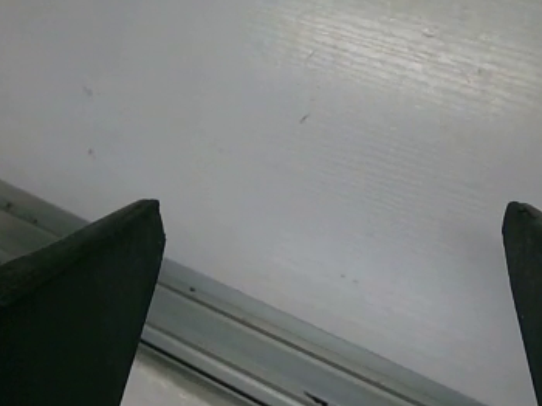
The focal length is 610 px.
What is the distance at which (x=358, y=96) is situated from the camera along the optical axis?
1.042 ft

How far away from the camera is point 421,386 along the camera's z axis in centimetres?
31.8

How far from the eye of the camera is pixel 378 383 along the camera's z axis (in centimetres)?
33.3

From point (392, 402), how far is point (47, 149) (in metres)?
0.285

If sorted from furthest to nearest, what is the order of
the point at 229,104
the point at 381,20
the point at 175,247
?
the point at 175,247 → the point at 229,104 → the point at 381,20

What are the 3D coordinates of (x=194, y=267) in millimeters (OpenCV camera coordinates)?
(-45, 38, 384)

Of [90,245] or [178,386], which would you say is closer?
[90,245]

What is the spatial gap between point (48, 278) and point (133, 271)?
0.119 ft

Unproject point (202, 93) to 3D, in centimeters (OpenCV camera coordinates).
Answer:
(-4.1, -6.6, 37.0)

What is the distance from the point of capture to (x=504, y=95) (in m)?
0.278

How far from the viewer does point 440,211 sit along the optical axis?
301 millimetres

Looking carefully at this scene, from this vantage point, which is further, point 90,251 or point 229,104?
point 229,104

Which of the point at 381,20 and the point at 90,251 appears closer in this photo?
the point at 90,251

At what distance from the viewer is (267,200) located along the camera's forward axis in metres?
0.353

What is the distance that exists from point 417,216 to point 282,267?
0.281 feet

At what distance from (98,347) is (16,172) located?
14.70 inches

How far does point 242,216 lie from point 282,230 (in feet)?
0.091

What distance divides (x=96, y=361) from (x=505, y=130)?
22.3 centimetres

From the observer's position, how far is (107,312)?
126 mm

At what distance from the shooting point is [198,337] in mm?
397

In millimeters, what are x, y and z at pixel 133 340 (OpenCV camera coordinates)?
(-29, 29, 141)

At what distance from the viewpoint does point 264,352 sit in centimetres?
37.2

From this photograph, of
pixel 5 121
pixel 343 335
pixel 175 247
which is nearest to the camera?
pixel 343 335
